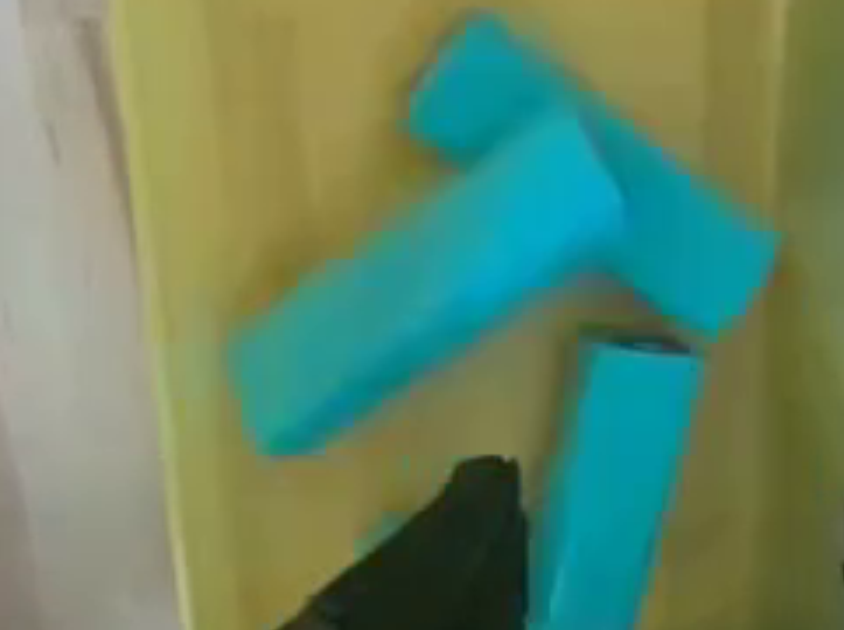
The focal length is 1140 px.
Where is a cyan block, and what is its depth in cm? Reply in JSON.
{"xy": [513, 229], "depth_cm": 18.7}
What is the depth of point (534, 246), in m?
0.19
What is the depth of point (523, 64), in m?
0.20
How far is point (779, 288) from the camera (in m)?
0.24
